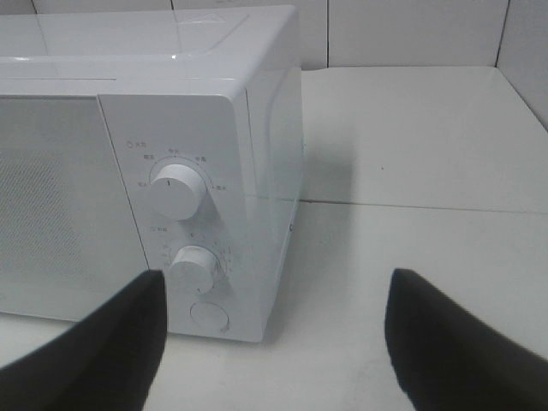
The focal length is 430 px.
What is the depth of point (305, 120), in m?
0.850
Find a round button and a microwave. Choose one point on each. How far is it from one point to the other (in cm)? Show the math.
Round button: pixel (177, 192), depth ≈ 29.4 cm
Microwave: pixel (151, 124), depth ≈ 28.9 cm
Difference across the image ≈ 4.9 cm
Depth difference = 29.4 − 28.9 = 0.5 cm
Total distance = √(difference across the image² + depth difference²) = √(4.9² + 0.5²) = 4.9 cm
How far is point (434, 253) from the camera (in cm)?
50.5
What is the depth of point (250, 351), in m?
0.404
